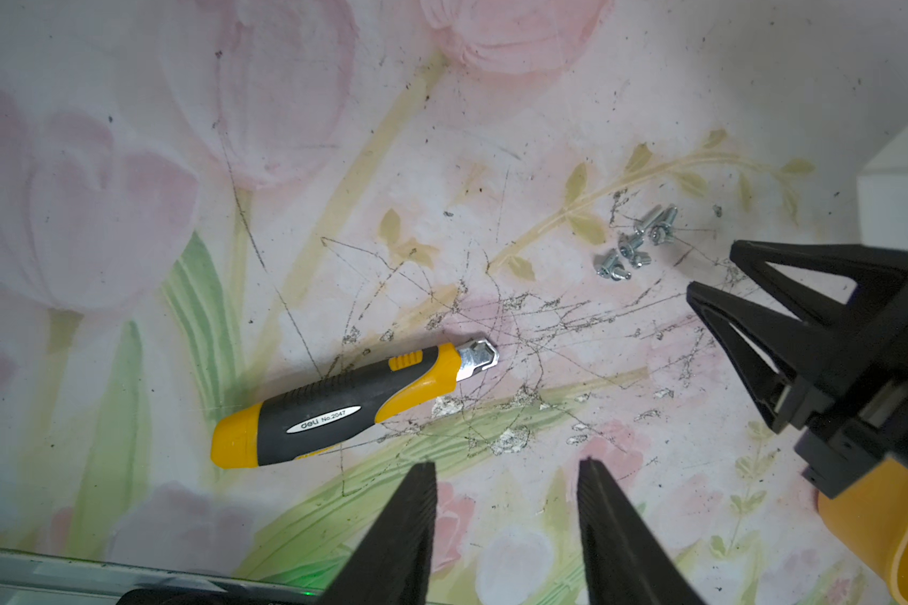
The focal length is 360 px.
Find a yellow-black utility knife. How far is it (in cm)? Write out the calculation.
Location: (312, 417)
Edges: (343, 373), (362, 430)
Apparent size = √((362 − 343)² + (430 − 373)²) = 60 px
Real size ≈ 3.2 cm
Depth = focal length × real size ÷ apparent size = 360 × 3.2 ÷ 60 = 19.2 cm
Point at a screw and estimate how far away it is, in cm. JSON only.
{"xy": [647, 221], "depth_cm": 24.0}
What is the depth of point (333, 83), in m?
0.187
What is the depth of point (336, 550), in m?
0.235
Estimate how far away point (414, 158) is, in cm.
20.3
